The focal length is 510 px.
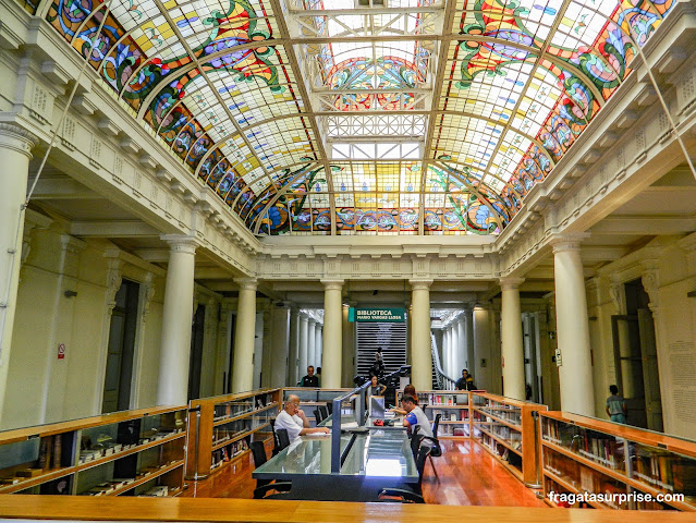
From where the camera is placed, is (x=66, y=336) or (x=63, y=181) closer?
(x=63, y=181)

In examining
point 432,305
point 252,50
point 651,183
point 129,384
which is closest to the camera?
point 651,183

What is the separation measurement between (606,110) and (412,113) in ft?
16.2

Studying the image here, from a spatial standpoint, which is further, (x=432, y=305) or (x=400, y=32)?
(x=432, y=305)

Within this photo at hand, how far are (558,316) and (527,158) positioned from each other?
394 cm

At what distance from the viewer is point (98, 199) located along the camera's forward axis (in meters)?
9.58

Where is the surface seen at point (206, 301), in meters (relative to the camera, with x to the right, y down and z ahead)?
(-5.28, 1.48, 19.09)

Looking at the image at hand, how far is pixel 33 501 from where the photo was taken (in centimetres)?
197

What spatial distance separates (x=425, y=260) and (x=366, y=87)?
6.28 metres

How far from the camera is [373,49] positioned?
1044 centimetres

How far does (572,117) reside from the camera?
9312mm

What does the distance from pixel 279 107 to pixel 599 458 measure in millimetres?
9457

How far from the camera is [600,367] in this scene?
47.3ft

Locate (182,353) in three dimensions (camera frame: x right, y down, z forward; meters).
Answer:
(-3.42, 1.90, 10.56)

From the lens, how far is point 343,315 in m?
20.5

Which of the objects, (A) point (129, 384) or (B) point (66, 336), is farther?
(A) point (129, 384)

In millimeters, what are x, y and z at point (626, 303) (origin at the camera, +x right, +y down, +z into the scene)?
(7142, 1074, 13109)

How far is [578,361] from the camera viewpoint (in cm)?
981

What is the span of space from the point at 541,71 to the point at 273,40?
16.1ft

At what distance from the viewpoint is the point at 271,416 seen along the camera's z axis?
12414mm

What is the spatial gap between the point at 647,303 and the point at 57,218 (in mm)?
13403

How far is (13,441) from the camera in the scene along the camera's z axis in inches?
163

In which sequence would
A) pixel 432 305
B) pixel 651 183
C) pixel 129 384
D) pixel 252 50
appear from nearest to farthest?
1. pixel 651 183
2. pixel 252 50
3. pixel 129 384
4. pixel 432 305
